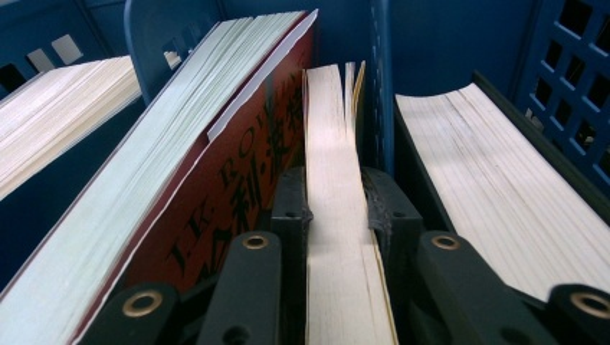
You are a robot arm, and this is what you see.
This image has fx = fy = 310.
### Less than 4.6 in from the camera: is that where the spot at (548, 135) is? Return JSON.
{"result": false}

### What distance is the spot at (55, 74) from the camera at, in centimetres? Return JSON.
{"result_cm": 14.7}

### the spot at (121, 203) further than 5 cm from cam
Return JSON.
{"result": true}

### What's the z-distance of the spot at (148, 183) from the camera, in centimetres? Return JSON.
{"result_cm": 7.2}

